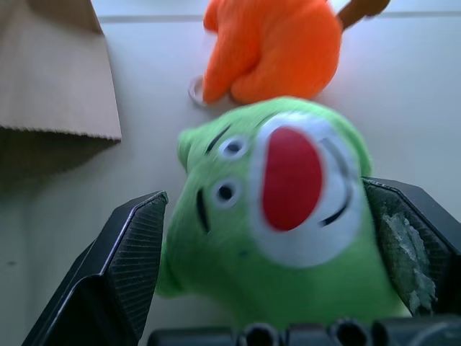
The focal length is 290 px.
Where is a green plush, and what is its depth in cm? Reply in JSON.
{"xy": [282, 209], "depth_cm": 8.4}
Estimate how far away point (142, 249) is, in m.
0.081
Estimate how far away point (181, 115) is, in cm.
17.2
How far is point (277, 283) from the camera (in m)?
0.080
